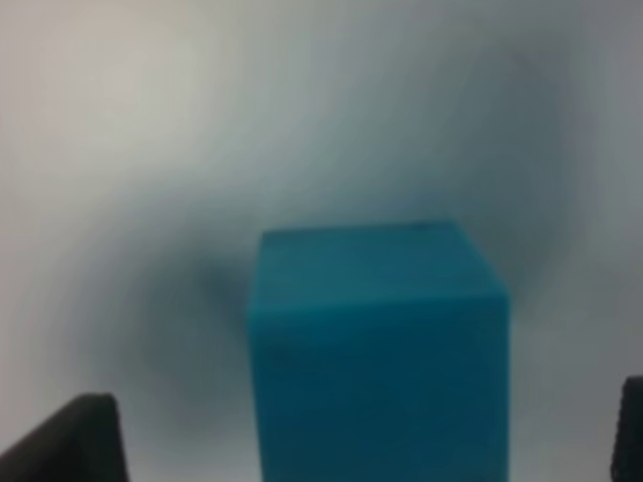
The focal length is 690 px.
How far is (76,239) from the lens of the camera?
0.140 m

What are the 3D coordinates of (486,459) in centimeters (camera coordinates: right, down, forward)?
(2.6, 3.5, 11.1)

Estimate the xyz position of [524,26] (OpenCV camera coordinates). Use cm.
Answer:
(3.8, -4.1, 13.2)

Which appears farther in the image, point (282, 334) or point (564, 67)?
point (564, 67)

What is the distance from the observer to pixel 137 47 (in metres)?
0.131

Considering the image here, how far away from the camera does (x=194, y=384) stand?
5.85 inches

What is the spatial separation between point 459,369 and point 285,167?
2.15 inches

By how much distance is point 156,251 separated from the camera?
14.1 cm

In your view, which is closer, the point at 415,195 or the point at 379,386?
the point at 379,386

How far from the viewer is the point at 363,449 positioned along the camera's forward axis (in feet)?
0.358

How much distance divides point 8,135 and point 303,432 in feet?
0.262

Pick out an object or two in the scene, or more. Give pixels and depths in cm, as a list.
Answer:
- sky-blue cube (378, 370): 10.5 cm

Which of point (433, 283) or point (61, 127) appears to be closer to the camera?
point (433, 283)

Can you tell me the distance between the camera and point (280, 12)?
13.0 centimetres

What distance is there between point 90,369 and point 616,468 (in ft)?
0.338

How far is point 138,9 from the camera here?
0.129 metres

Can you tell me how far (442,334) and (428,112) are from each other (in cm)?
5.0

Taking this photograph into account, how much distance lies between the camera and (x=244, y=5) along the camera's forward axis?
0.130m
